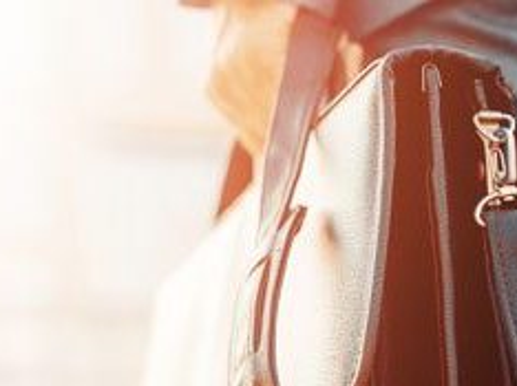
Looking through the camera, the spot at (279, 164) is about 48.0 in away.
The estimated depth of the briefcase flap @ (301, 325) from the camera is 46.9 in.
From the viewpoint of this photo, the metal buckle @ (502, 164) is 43.6 in away.
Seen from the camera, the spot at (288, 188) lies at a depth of 47.9 in.
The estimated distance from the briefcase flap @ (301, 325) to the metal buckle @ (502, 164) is 5.4 in.
